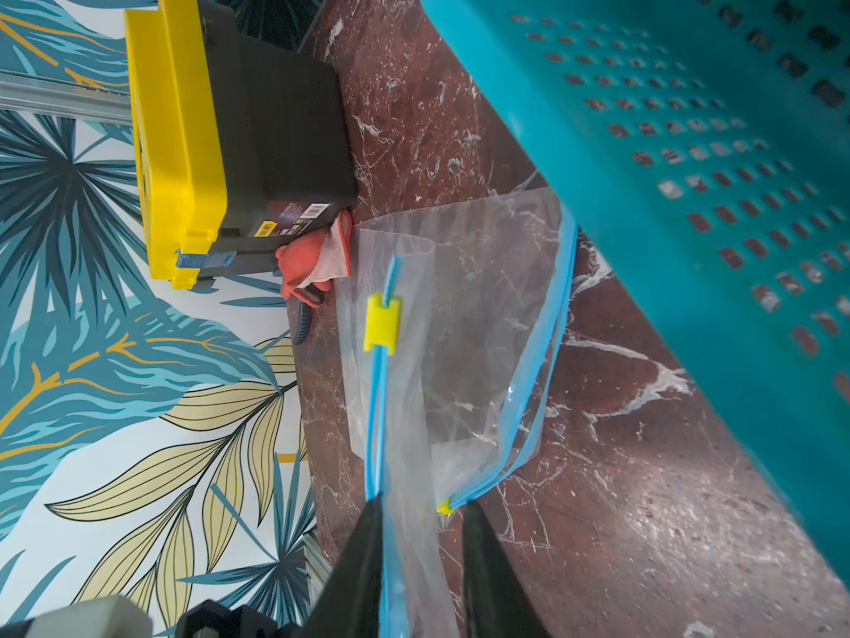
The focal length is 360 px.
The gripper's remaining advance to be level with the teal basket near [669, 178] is 3.8 centimeters.
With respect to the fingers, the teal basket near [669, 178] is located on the right.
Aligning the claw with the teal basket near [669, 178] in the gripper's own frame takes 6.6 centimeters right and 7.6 centimeters up.
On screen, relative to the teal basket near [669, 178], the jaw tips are lower.
